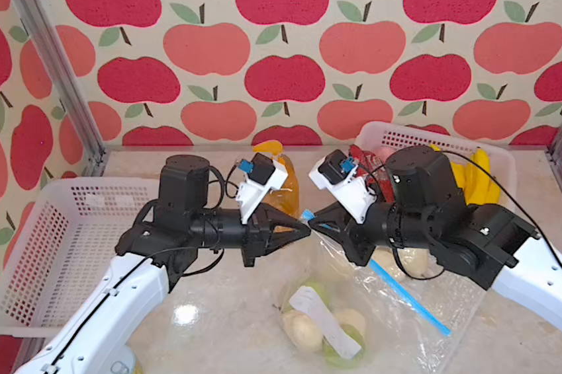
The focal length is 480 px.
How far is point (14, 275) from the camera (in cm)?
90.4
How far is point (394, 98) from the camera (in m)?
1.17
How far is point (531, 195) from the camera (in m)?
1.15
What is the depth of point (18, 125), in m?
0.93
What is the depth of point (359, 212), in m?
0.61
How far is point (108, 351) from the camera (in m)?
0.48
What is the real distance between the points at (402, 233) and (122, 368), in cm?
54.7
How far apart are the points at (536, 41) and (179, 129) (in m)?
0.86
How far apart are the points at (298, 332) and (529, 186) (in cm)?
69.0
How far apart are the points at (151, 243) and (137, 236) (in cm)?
2.4
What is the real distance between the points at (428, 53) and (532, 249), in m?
0.69
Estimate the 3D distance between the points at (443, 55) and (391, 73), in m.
0.12
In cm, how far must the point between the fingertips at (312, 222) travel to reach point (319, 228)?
1.9
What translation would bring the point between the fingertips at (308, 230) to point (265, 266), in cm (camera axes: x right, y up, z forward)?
-6.1, -4.5, -5.3
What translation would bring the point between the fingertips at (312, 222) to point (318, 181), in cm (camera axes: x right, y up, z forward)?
0.6, 5.7, -9.5
